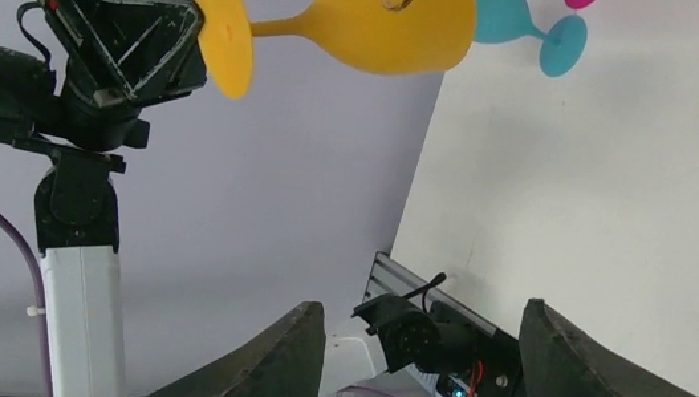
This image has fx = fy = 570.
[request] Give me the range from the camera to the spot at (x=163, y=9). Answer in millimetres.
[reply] 378 millimetres.
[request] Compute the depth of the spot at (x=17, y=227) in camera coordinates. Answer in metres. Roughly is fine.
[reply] 0.78 metres.
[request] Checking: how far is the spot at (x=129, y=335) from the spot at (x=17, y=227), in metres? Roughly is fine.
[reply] 0.21 metres.
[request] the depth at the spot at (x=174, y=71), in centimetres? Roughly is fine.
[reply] 40 centimetres.
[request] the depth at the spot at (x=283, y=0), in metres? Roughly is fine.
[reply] 0.84 metres.
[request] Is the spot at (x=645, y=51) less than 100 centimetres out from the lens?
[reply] Yep.
